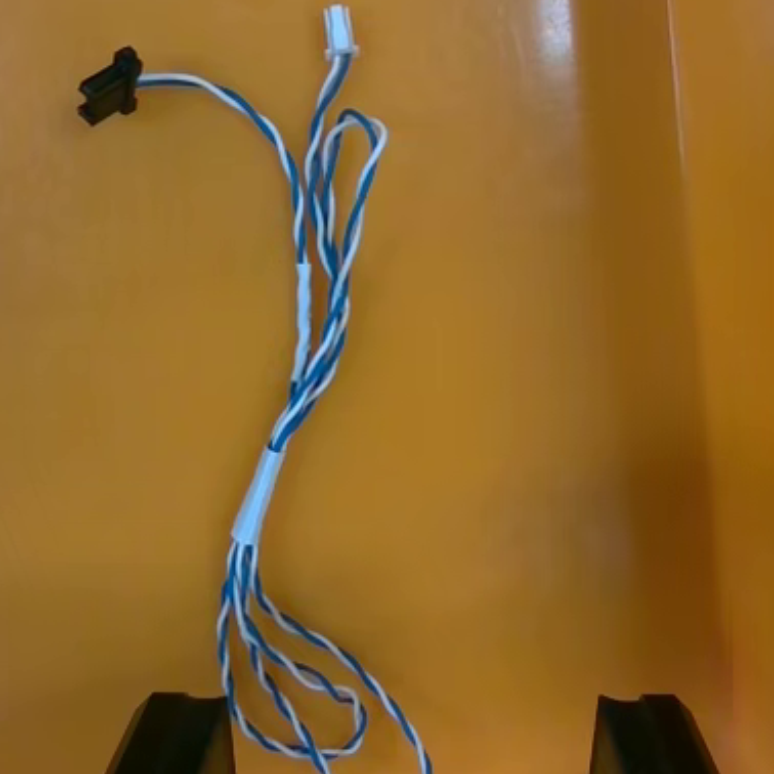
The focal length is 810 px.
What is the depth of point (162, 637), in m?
0.168
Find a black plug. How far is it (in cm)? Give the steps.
Pixel: (115, 89)
Edges: (82, 117), (141, 67)
Apparent size = √((141 − 82)² + (117 − 67)²) = 77 px
True size ≈ 1.3 cm
Distance from the camera = focal length × true size / apparent size = 810 × 1.3 / 77 = 13.7 cm
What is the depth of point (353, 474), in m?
0.165
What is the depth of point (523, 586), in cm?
17.5
